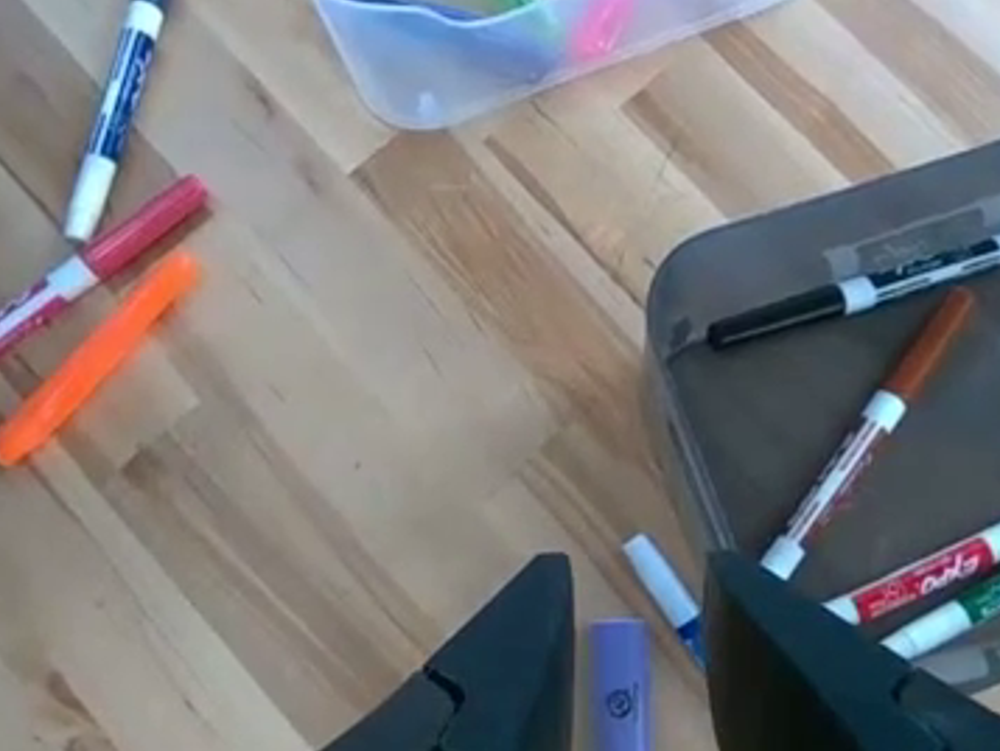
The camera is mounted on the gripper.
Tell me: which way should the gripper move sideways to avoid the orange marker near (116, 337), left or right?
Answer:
Right
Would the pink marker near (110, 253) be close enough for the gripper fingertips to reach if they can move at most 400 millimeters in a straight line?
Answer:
Yes
